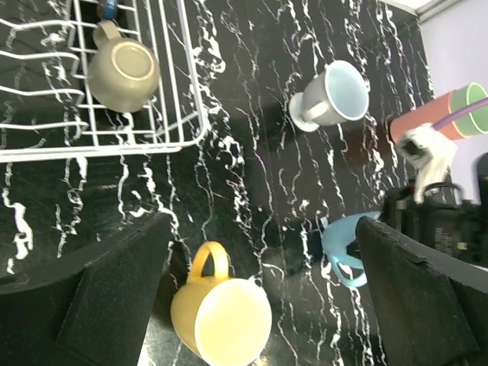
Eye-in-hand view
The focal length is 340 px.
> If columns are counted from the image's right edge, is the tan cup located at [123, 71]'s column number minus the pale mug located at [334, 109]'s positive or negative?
Positive
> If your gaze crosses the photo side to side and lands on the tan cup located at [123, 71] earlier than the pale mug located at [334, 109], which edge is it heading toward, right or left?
Right
